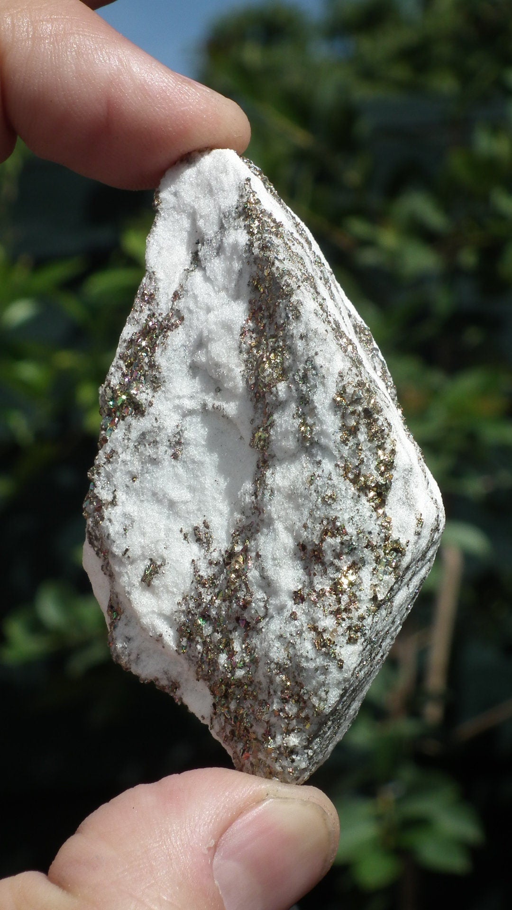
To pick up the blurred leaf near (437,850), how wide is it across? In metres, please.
0.020 m, roughly.
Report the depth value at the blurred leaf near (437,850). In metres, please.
I'd say 0.598 m.
